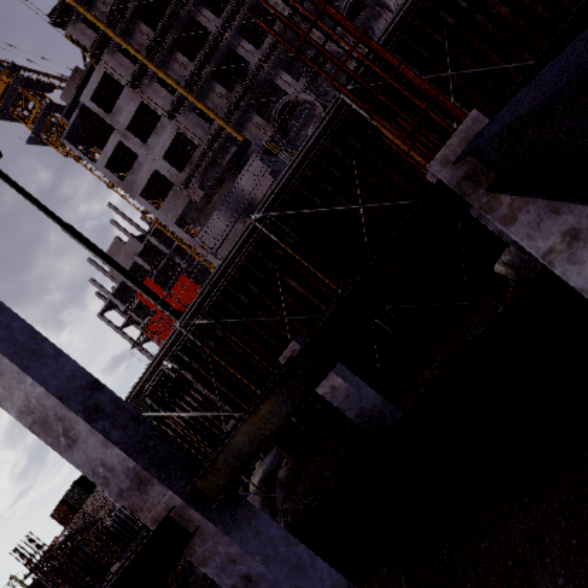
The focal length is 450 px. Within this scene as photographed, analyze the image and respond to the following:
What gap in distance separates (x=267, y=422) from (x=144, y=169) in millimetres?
40123

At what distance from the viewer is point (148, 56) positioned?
123ft

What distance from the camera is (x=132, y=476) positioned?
543 cm

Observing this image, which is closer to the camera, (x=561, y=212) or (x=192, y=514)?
(x=561, y=212)

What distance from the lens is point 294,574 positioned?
537cm

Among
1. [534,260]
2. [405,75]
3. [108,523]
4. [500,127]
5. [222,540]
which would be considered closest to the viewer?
[500,127]

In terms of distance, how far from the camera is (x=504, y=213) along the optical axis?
12.1 feet

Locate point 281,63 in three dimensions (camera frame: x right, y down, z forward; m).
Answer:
(-0.89, -19.23, 37.61)

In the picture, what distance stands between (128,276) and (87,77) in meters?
37.7

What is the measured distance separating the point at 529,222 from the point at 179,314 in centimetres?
1448

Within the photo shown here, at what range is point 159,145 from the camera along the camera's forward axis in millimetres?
40225

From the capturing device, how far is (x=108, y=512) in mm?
40153

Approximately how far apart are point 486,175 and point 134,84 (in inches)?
1620

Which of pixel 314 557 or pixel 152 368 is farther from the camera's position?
pixel 152 368

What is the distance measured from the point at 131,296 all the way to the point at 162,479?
76618mm

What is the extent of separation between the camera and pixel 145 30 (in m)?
38.2

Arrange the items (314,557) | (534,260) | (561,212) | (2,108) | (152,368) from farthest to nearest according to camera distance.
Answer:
(2,108) → (152,368) → (534,260) → (314,557) → (561,212)

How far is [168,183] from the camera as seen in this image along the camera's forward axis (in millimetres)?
45979

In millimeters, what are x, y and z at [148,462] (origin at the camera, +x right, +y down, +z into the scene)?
(-1623, 1909, 5458)

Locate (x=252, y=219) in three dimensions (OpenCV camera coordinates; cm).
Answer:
(-109, -204, 1256)

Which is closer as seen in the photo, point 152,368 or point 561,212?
point 561,212

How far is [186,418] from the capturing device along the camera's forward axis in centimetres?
2673

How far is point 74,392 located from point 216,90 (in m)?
36.9
